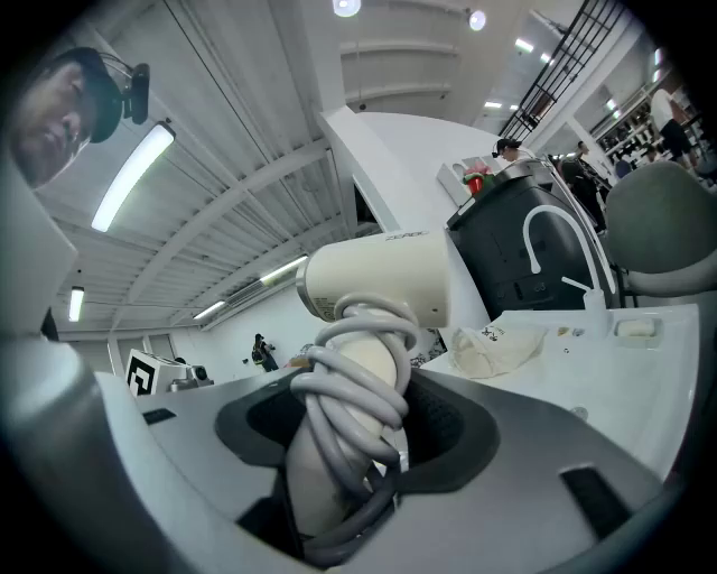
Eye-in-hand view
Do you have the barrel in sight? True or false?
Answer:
True
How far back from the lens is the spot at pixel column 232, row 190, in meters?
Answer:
1.55
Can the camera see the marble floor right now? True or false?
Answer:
False
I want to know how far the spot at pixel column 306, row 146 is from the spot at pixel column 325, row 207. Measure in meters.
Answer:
1.34
